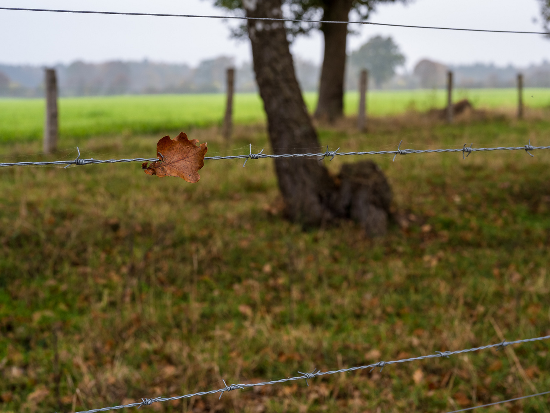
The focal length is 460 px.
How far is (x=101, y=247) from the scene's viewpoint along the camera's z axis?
556 centimetres

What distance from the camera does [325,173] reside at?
648cm

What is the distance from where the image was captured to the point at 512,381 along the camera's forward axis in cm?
324

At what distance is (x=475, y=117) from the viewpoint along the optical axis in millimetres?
17024

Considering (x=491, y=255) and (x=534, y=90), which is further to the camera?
(x=534, y=90)

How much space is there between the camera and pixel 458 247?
587cm

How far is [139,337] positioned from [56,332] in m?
0.66

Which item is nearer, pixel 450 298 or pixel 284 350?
pixel 284 350

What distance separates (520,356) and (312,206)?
3292mm

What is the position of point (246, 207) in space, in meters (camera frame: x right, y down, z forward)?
(-0.42, 0.01, 6.86)

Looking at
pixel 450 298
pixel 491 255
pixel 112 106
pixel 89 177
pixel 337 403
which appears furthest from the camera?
pixel 112 106

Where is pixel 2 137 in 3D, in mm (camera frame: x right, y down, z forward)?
(-8670, -2185, 14813)

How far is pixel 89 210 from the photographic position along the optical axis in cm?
642

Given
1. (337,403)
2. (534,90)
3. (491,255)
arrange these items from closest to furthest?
(337,403) → (491,255) → (534,90)

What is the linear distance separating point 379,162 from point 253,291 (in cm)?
575

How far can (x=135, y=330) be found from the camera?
404 centimetres

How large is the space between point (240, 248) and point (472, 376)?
306 cm

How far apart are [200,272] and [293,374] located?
81.2 inches

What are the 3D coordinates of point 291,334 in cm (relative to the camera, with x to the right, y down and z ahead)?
(14, 105, 381)

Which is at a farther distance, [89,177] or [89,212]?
[89,177]

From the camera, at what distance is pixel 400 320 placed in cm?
420

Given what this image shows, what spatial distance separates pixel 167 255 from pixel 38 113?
3113cm

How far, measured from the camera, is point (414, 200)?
7.36m
